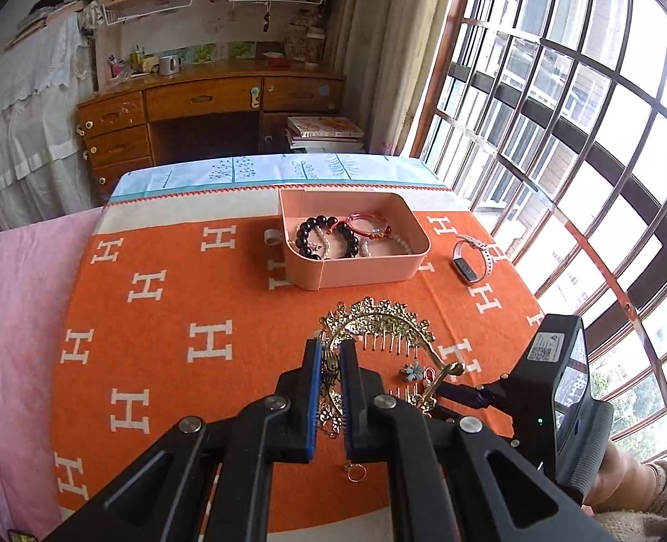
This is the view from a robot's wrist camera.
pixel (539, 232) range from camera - 583 millimeters.
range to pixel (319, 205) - 387 millimeters.
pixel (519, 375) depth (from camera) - 121 millimeters.
